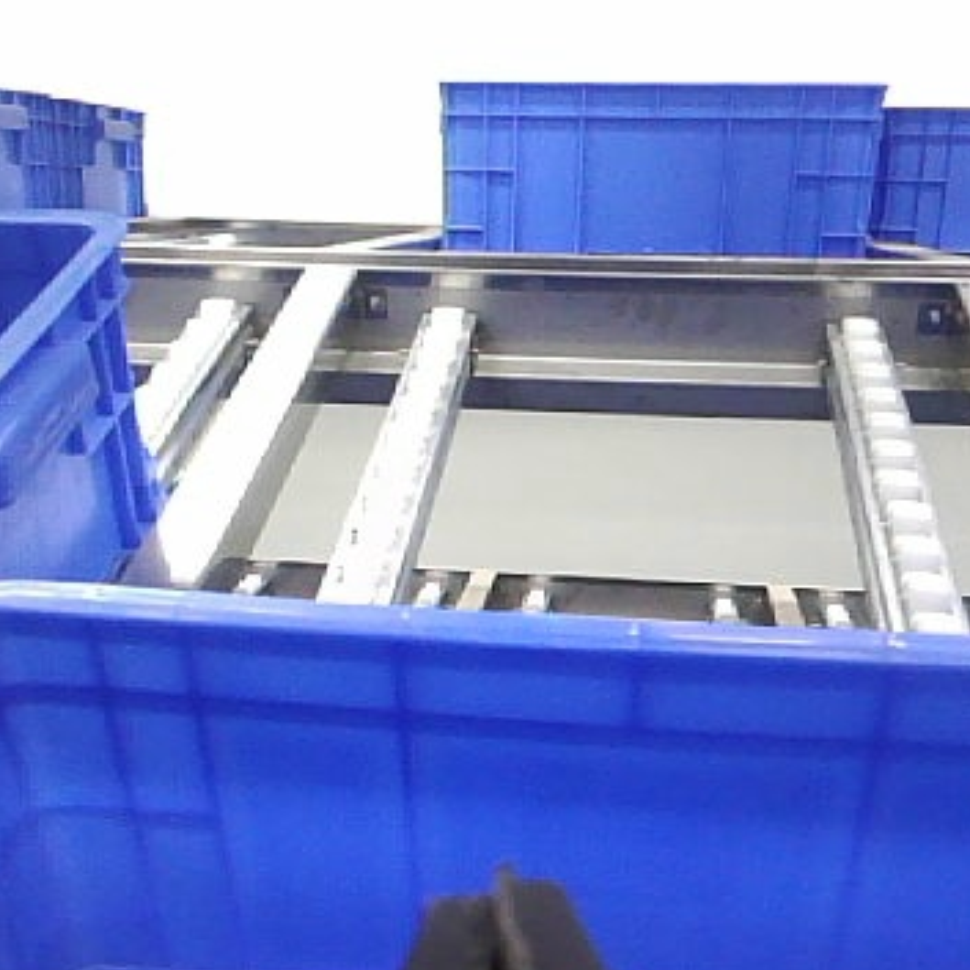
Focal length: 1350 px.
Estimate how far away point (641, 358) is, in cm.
105.3
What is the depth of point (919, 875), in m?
0.42
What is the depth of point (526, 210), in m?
1.40
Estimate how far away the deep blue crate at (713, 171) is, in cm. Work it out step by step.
Actual span ≈ 42.5 cm
Edges: (445, 167), (871, 170)
Span in the image = √((871 - 445)² + (170 - 167)²) = 426 px
Distance from the camera = focal length · actual span / span in the image = 1350 · 42.5 / 426 = 134.7 cm
